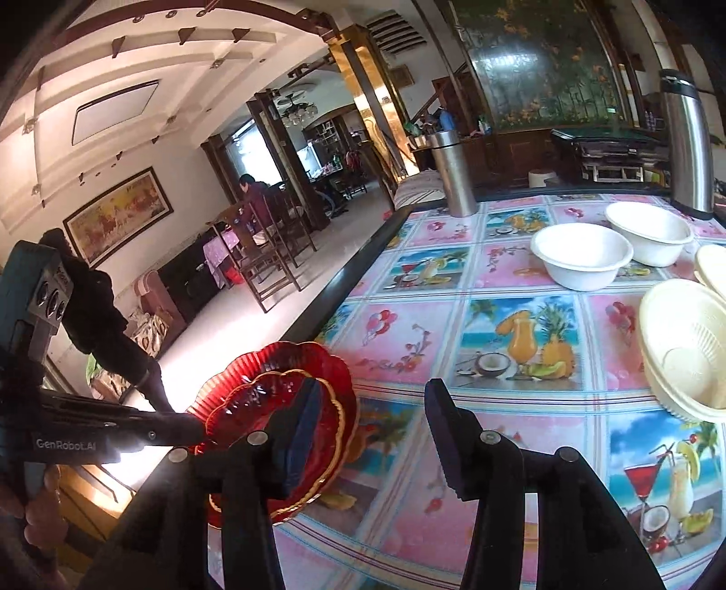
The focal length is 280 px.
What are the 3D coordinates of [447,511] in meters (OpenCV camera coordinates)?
(0.052, 0.134, 0.148)

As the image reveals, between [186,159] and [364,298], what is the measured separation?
5.344m

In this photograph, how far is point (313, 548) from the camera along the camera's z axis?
14.8cm

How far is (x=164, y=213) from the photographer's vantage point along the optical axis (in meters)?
3.431

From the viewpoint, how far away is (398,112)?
2.631m

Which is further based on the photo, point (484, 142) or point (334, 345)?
point (484, 142)

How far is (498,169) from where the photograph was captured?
2.592 m

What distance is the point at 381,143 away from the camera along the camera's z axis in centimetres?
291.6

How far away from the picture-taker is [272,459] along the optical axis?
0.234ft

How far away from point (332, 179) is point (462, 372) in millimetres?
5611

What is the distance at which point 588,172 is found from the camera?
1386 mm

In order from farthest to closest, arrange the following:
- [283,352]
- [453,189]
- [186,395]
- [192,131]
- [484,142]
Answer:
[192,131] > [484,142] > [186,395] > [453,189] > [283,352]

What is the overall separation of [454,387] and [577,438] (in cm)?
11.9

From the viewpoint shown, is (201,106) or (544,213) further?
(201,106)

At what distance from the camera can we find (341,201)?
5090 millimetres

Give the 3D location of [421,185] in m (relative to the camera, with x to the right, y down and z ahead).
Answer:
(0.306, -0.760, 1.544)

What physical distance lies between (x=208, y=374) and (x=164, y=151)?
13.630 ft

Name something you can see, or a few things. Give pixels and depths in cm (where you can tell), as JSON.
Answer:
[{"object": "table", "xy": [409, 327], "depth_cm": 32.7}, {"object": "seated person", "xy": [254, 195]}, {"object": "smaller plate", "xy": [254, 402], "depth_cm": 27.8}]
